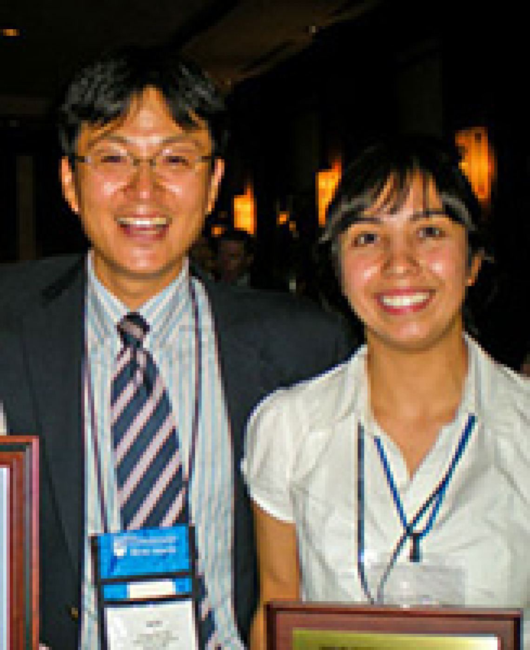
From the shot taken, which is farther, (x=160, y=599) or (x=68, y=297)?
(x=68, y=297)

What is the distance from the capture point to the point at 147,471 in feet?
4.57

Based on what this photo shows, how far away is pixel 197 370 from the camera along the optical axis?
61.2 inches

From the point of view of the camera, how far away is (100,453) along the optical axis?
143 cm

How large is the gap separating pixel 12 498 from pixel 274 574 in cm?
58

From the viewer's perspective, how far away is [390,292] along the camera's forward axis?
4.15 feet

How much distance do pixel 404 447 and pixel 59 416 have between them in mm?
625

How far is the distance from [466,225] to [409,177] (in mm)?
121

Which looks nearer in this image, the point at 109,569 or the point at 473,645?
the point at 473,645

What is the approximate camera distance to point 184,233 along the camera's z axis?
149cm

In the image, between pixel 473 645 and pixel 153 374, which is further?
pixel 153 374

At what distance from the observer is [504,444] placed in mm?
1311

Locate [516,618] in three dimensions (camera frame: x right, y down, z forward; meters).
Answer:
(0.29, 0.34, 0.92)

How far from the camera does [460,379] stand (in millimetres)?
1391

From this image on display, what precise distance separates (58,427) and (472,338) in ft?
2.57

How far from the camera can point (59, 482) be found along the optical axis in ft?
4.63

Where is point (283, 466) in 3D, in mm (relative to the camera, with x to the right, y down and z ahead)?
(32, 249, 1398)

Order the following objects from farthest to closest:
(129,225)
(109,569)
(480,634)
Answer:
(129,225) → (109,569) → (480,634)

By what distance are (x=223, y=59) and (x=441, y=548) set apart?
8.57 meters

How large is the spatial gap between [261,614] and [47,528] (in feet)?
1.36

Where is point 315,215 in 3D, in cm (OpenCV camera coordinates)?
(50, -107, 779)

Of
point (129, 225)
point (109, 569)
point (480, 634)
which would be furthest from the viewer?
point (129, 225)

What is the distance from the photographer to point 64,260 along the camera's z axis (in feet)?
5.56
